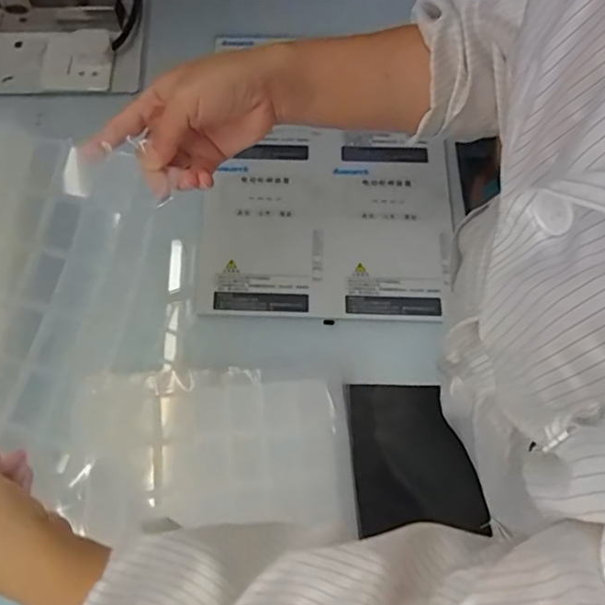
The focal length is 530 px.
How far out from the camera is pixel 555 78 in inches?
9.64

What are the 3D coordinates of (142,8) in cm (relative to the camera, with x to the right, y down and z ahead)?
(-20.9, -38.3, 67.6)

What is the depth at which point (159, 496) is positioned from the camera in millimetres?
433

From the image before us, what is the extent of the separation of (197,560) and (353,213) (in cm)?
41.0

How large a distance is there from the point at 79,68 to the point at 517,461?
634 millimetres

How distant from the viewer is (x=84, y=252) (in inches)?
15.21

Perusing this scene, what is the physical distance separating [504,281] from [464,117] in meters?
0.199

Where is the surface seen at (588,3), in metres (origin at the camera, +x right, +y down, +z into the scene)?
(0.115, -0.122, 0.227)

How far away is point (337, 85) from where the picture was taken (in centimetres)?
38.7

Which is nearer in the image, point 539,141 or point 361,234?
point 539,141

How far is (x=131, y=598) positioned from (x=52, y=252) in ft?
0.812

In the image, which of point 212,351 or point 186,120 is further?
point 212,351

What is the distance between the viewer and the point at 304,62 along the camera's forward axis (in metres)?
0.373

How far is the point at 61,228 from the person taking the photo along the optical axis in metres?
0.386

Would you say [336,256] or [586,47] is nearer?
[586,47]

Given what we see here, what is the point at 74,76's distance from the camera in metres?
0.638

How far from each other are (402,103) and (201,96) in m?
0.152

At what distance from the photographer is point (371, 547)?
272mm

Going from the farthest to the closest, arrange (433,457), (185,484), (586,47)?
(433,457)
(185,484)
(586,47)

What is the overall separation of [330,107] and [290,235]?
201 mm

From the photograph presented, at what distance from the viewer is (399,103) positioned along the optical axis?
0.404 m

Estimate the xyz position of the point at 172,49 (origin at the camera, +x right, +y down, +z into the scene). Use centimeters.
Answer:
(-17.1, -33.1, 68.0)

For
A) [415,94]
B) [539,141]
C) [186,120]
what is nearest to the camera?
[539,141]
